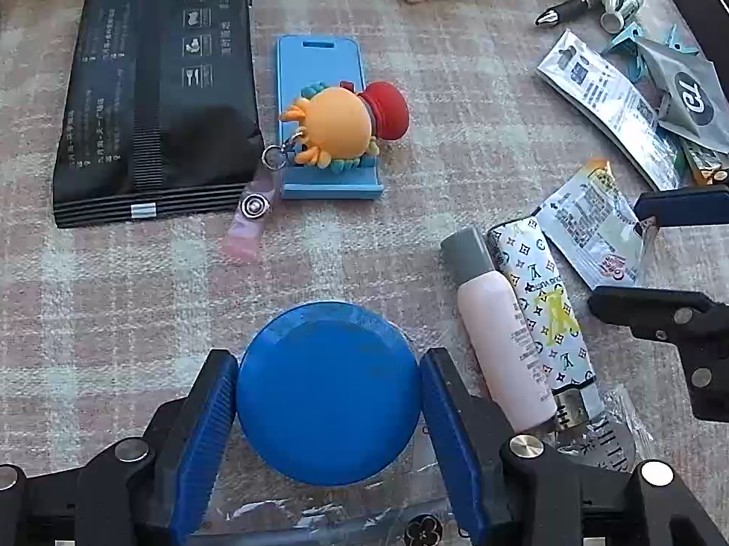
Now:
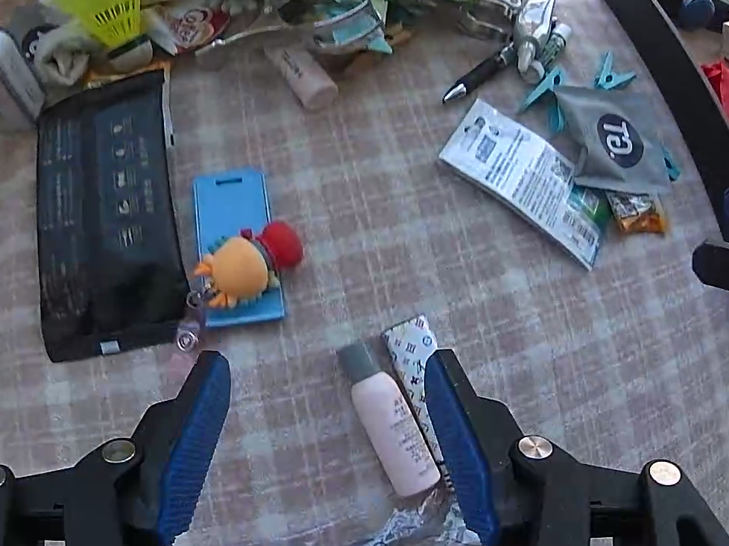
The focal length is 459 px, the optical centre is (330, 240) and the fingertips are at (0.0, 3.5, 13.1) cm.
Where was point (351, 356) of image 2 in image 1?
[460, 248]
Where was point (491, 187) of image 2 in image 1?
[588, 108]
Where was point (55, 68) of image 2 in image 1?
out of view
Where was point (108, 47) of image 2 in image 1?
out of view
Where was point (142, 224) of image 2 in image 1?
[214, 66]
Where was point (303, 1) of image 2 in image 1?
out of view
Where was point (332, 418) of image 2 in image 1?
[428, 329]
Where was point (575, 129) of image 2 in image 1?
[658, 76]
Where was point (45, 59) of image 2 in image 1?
out of view
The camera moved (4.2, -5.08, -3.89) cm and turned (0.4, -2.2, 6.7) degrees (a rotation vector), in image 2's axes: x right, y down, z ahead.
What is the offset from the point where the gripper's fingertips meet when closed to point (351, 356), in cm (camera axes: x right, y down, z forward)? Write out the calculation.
In image 1: (460, 248)
Lens distortion: small
With the camera's turn undone = (460, 248) rotated by (-0.4, 2.2, -6.7) degrees = (479, 235)
Shift in x = 479 - 351 = 128 px
Pixels from centre = 479 - 330 = 149 px
Depth = (focal length * move right - pixels from centre * move ahead) / shift = (459 * 4.2 - 149 * (-3.89)) / 128 = (1927.8 - (-579.61)) / 128 = 2507.41 / 128 = 19.6 cm
Right of the camera = (x - centre x) * depth / focal length = (351 - 330) * 19.6 / 459 = 0.9 cm
Down from the camera = (y - centre y) * depth / focal length = (356 - 240) * 19.6 / 459 = 5.0 cm
From the fingertips = (right, down, depth) - fingertips = (0.9, 5.0, 19.6) - (0.0, 3.5, 13.1) = (0.9, 1.5, 6.5) cm
Between the fingers? no
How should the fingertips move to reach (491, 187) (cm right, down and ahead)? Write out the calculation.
In image 1: (588, 108)
Lens distortion: too large to triangulate
Depth by eye ~ 22.6 cm
Right of the camera ~ 8.3 cm
Down from the camera ~ -2.8 cm
From the fingertips = (right, down, depth) - fingertips = (8.3, -2.8, 22.6) - (0.0, 3.5, 13.1) = (8.3, -6.3, 9.5) cm
Between the fingers? no
